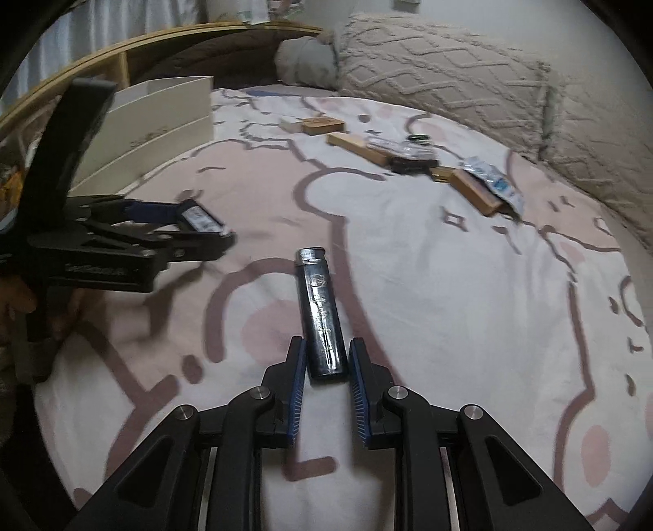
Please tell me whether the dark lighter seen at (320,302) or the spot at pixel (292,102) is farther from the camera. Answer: The spot at pixel (292,102).
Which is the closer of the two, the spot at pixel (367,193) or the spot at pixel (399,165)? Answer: The spot at pixel (367,193).
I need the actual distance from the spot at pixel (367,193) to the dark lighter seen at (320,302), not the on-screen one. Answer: 13.0 cm.
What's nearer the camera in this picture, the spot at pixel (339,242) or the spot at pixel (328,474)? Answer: The spot at pixel (328,474).
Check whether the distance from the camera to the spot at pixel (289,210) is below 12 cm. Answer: No.
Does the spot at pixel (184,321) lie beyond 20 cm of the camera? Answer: No.
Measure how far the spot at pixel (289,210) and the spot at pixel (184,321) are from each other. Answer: 11.5 cm.
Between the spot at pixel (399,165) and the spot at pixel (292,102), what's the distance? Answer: 37.3 cm.
